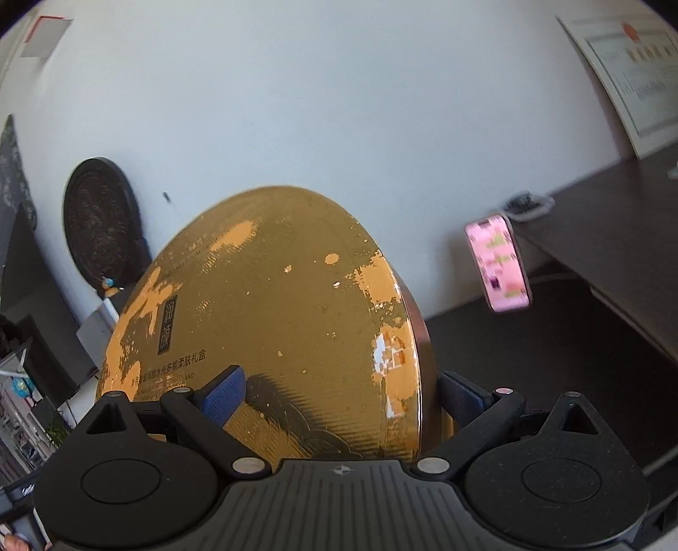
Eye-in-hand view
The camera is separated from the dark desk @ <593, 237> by 27.7 cm.
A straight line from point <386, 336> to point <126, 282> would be 77.0 cm long.
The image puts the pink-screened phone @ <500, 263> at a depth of 44.9 cm.
